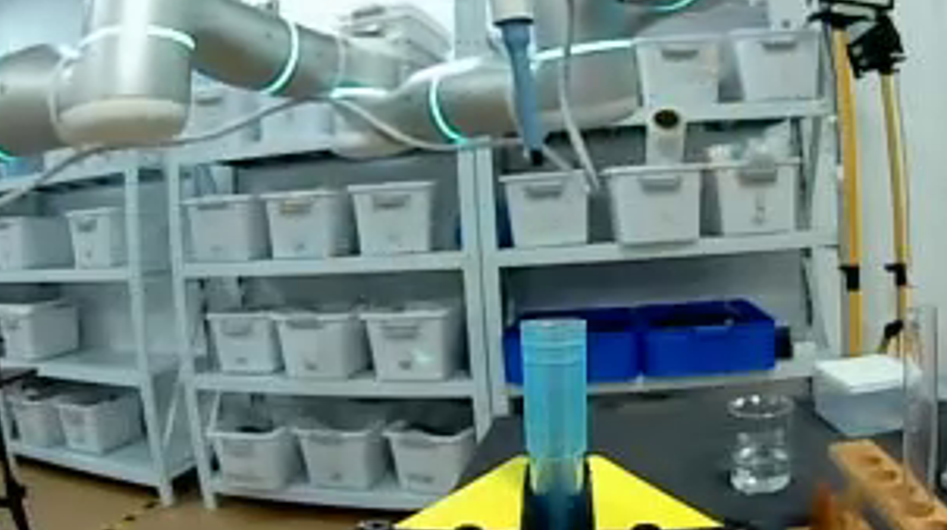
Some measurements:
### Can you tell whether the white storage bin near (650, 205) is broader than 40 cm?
no

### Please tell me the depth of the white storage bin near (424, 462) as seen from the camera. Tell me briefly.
Somewhere near 211.9 cm.

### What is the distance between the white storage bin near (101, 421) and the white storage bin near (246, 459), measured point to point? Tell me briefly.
91.5 cm

